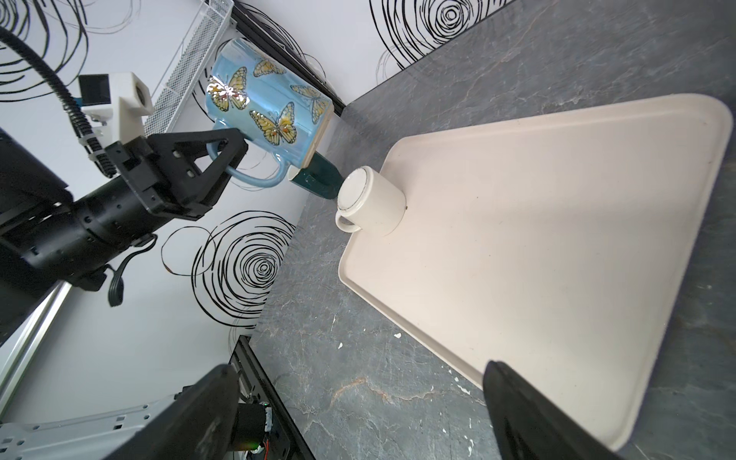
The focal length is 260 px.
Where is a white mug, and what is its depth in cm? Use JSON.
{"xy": [372, 203], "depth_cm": 37.3}
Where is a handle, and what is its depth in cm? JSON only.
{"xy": [213, 149], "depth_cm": 27.3}
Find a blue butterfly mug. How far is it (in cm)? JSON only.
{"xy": [262, 101], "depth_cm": 26.4}
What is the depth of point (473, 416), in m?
0.234
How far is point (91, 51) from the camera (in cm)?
53.8
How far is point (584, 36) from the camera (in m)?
0.296
